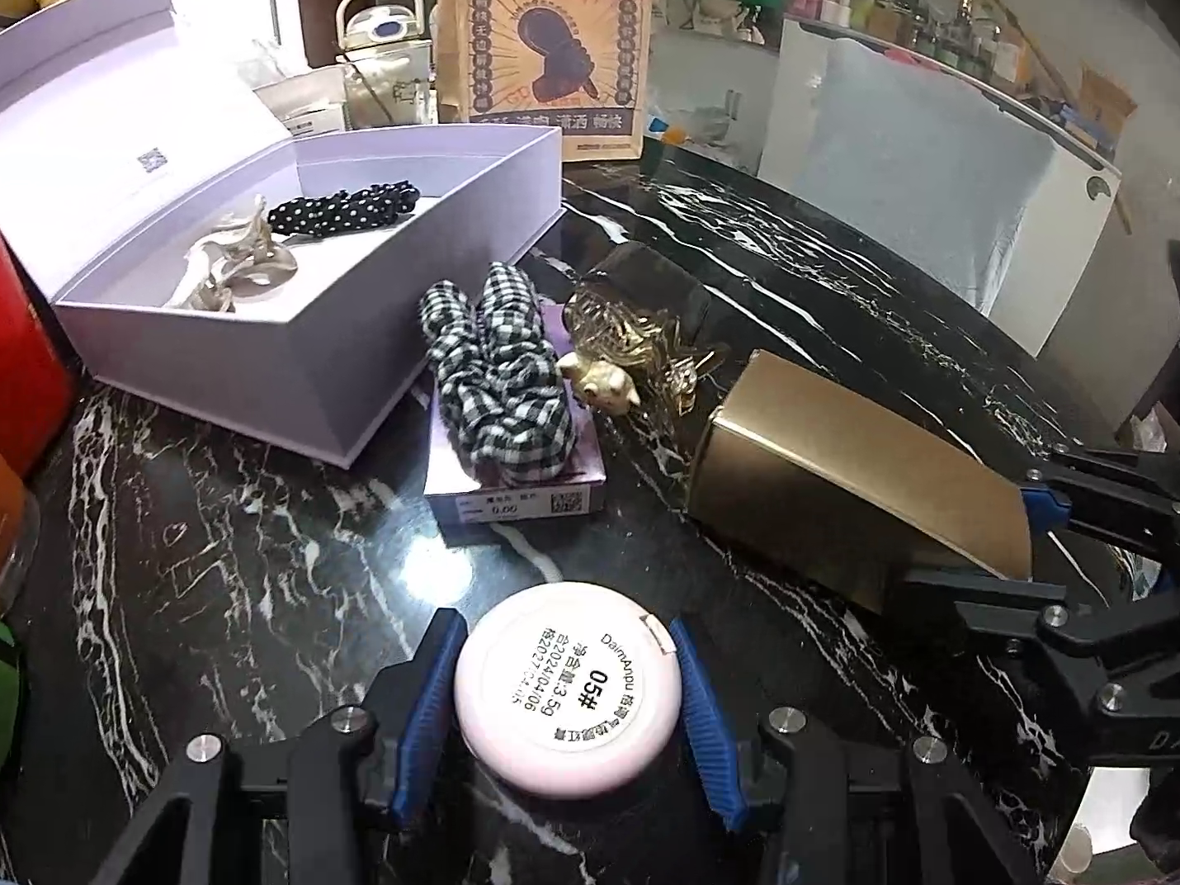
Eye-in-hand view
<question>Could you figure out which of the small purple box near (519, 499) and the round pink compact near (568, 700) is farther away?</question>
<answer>As for the small purple box near (519, 499) and the round pink compact near (568, 700), the farther away is the small purple box.</answer>
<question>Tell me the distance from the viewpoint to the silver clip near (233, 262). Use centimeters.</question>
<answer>The silver clip near (233, 262) lies at roughly 21.4 cm from the camera.</answer>
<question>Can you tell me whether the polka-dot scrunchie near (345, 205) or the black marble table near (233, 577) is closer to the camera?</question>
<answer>Looking at the polka-dot scrunchie near (345, 205) and the black marble table near (233, 577), what sits nearer the lens is the black marble table.</answer>
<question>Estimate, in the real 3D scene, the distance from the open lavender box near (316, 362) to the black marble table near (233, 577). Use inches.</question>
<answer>Measured in 3D, the distance from the open lavender box near (316, 362) to the black marble table near (233, 577) is 2.8 in.</answer>
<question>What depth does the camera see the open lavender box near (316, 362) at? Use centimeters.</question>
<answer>The depth of the open lavender box near (316, 362) is 13.1 cm.</answer>
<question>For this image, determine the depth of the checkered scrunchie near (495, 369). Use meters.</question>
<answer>The distance from the camera to the checkered scrunchie near (495, 369) is 0.132 m.</answer>
